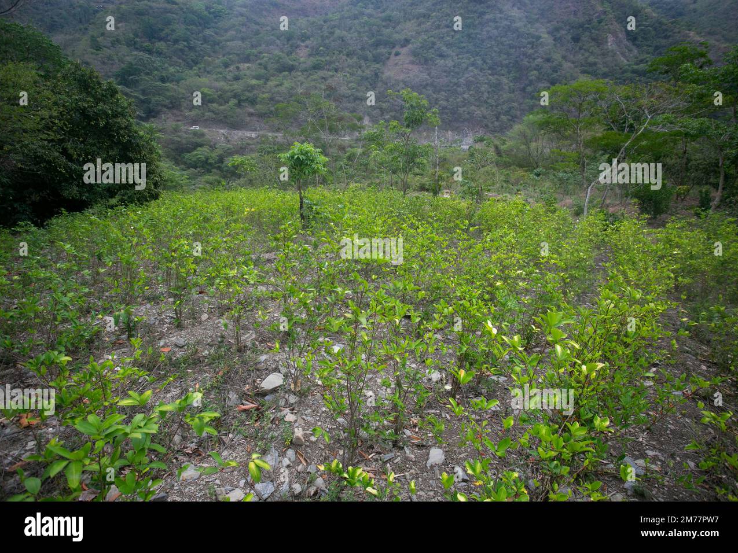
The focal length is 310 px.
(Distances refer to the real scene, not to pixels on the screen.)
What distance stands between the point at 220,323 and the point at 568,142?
1314 inches

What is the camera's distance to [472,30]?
54.3 meters

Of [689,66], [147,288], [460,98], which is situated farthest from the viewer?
[460,98]

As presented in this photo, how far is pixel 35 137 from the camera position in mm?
8104

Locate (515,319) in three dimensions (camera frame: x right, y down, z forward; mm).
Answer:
(1340, 396, 2798)

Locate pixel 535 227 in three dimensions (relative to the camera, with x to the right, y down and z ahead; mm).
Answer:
(3740, -1105, 6858)

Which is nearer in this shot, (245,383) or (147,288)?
(245,383)

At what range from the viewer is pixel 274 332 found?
3.59 meters

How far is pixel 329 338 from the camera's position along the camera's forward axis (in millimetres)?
3488

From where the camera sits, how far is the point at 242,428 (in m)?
2.36

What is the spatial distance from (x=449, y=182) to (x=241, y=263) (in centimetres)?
1624

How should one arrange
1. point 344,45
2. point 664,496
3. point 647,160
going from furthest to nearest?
point 344,45
point 647,160
point 664,496

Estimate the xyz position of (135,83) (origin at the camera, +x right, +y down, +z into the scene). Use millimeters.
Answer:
(-27136, -22448, 36040)

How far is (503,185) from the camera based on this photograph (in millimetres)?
20627

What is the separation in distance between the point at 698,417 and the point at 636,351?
0.71 meters

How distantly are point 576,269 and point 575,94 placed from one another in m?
13.6

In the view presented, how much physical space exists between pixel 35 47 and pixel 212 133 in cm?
1814

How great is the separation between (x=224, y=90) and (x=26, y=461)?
159 ft

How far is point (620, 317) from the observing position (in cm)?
258

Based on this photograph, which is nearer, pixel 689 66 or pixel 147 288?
pixel 147 288

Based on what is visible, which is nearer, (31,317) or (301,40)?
(31,317)

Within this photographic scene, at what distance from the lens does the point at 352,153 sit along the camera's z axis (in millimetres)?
23988

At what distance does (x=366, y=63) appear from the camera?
5265 centimetres
